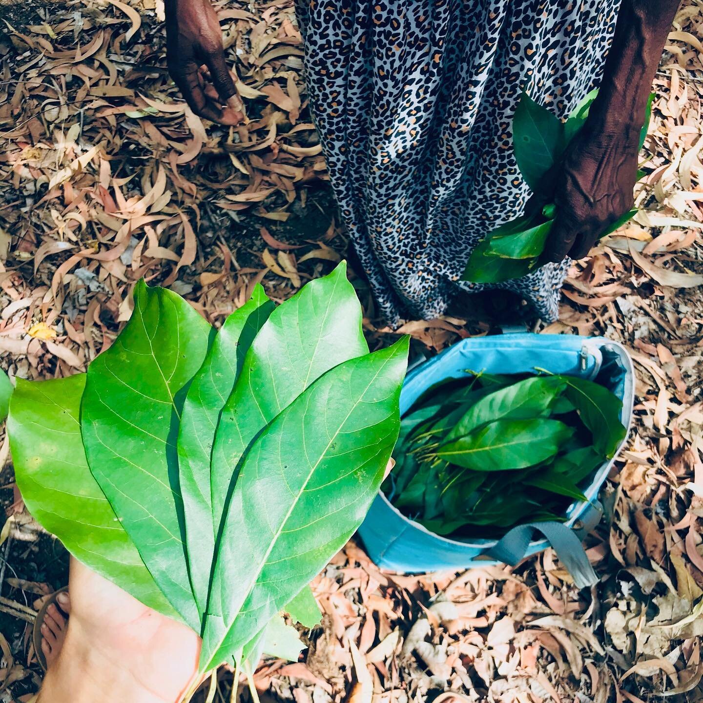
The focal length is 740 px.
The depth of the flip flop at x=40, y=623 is 89.0 cm.
